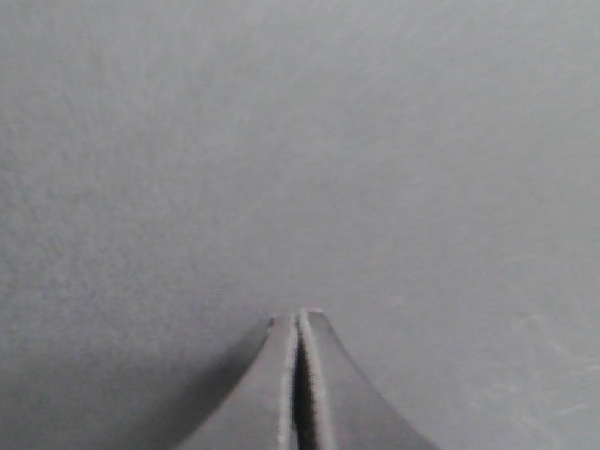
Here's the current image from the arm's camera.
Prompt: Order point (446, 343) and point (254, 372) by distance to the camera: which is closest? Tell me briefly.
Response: Should be point (254, 372).

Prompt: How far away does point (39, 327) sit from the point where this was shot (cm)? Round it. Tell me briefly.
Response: About 11 cm from the camera.

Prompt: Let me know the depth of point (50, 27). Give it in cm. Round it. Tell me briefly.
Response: 11 cm, roughly.

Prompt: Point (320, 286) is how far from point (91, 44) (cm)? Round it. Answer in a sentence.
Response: I'd say 8 cm.

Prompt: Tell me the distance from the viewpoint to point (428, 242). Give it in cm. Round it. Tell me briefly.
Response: 13 cm.

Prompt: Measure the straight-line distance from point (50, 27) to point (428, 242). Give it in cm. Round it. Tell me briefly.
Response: 10 cm or so.

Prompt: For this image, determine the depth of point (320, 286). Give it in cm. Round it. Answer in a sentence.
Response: I'd say 12 cm.

